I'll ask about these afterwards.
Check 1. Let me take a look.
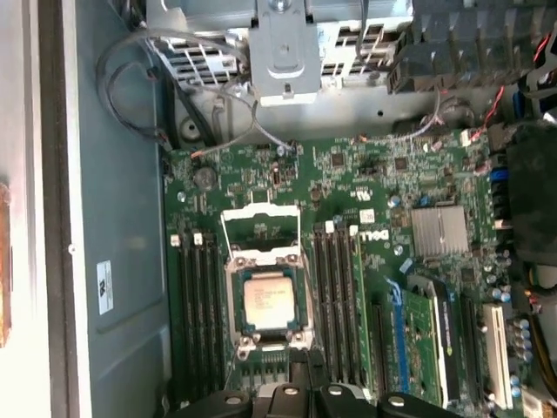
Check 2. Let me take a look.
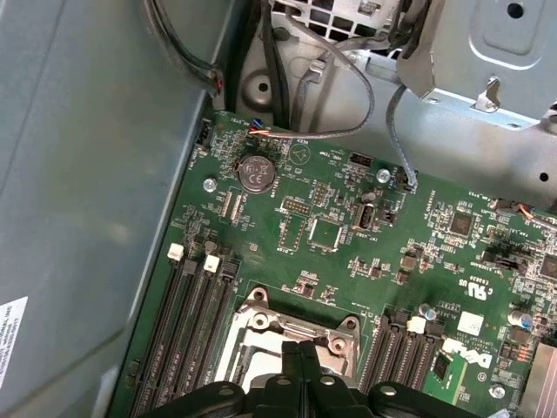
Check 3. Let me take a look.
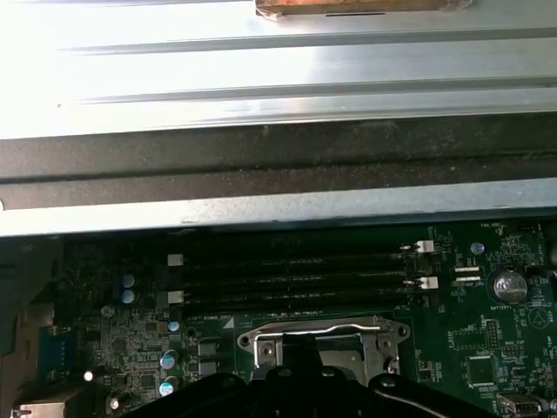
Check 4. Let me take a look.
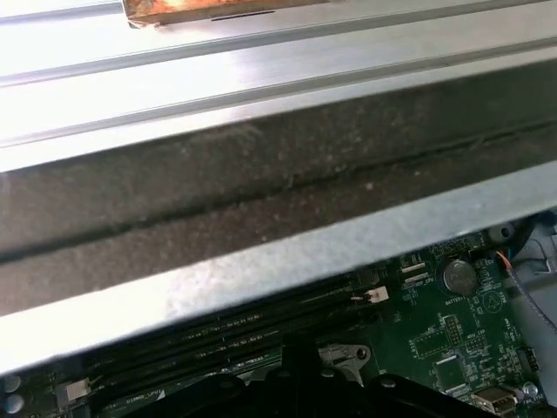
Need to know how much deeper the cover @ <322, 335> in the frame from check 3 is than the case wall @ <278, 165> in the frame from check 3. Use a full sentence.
The cover @ <322, 335> in the frame from check 3 is farther from the camera than the case wall @ <278, 165> in the frame from check 3 by 13.7 centimetres.
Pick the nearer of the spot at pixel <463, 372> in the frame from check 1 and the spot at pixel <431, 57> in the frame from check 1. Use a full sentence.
Of the spot at pixel <463, 372> in the frame from check 1 and the spot at pixel <431, 57> in the frame from check 1, the lower depth value goes to the spot at pixel <431, 57> in the frame from check 1.
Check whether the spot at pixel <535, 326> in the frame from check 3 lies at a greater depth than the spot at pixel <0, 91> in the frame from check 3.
Nope
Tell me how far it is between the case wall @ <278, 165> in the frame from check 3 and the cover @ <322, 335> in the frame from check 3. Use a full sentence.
The vector from the case wall @ <278, 165> in the frame from check 3 to the cover @ <322, 335> in the frame from check 3 has a length of 16.1 centimetres.
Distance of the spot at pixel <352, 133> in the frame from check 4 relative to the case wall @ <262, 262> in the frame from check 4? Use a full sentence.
The straight-line distance between the case wall @ <262, 262> in the frame from check 4 and the spot at pixel <352, 133> in the frame from check 4 is 1.7 centimetres.
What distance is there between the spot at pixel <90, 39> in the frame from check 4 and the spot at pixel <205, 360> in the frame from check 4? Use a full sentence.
The spot at pixel <90, 39> in the frame from check 4 and the spot at pixel <205, 360> in the frame from check 4 are 20.2 centimetres apart.
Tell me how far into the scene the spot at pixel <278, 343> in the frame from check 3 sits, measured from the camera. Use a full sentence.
In camera coordinates, the spot at pixel <278, 343> in the frame from check 3 has a depth of 20.1 centimetres.
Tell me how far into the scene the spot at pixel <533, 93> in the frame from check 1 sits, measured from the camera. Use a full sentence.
The estimated depth of the spot at pixel <533, 93> in the frame from check 1 from the camera is 27.3 centimetres.
